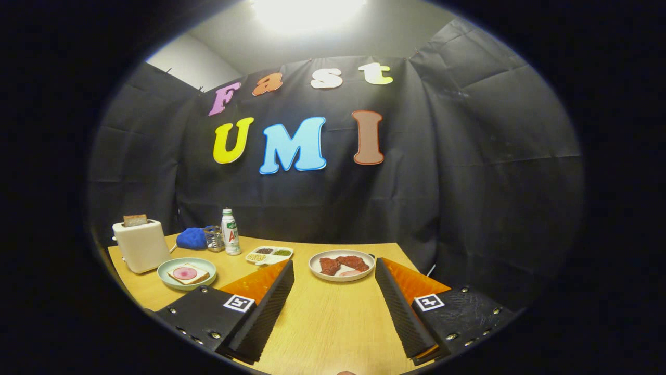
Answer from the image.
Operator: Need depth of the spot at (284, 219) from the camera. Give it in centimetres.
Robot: Roughly 64.2 centimetres.
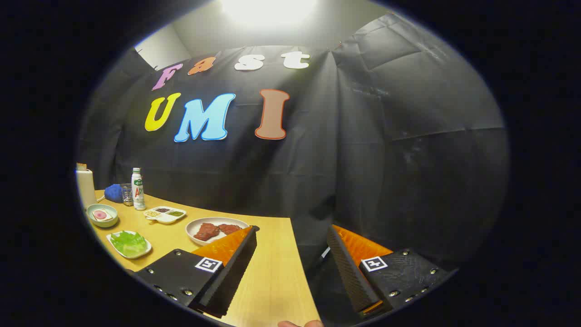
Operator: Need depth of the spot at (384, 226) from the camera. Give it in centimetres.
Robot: Roughly 48.4 centimetres.
